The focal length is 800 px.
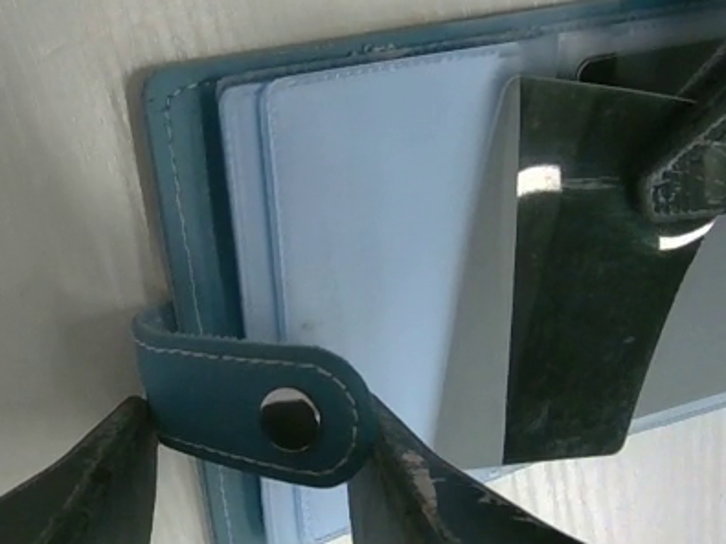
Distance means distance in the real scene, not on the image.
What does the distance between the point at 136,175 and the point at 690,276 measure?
133 mm

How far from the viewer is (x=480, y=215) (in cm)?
15.8

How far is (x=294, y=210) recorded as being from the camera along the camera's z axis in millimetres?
139

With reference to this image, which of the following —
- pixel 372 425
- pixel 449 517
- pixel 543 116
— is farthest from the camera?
pixel 543 116

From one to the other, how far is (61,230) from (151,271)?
1.7 centimetres

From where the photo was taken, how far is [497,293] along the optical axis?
16.6 centimetres

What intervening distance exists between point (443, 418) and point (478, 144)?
0.058m

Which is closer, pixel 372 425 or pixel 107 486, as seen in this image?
pixel 107 486

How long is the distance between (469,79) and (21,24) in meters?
0.077

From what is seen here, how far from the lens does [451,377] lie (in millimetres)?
169

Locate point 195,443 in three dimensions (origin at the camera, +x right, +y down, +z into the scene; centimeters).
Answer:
(-2.9, 2.9, 13.1)

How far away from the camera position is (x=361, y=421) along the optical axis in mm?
120

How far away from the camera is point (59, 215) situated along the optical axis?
0.127 metres

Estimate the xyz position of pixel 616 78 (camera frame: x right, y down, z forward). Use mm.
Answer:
(49, -38, 166)

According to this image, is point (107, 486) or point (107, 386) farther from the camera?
point (107, 386)

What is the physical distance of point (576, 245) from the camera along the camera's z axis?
17.1 centimetres

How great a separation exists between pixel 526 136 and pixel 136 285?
79 millimetres

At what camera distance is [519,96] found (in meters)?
0.154

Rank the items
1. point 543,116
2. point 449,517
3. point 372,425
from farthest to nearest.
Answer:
point 543,116, point 372,425, point 449,517

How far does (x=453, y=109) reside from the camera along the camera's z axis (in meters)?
0.148

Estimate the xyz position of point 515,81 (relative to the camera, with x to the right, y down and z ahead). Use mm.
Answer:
(27, -35, 153)

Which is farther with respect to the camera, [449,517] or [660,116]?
[660,116]

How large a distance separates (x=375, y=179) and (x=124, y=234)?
0.150 feet
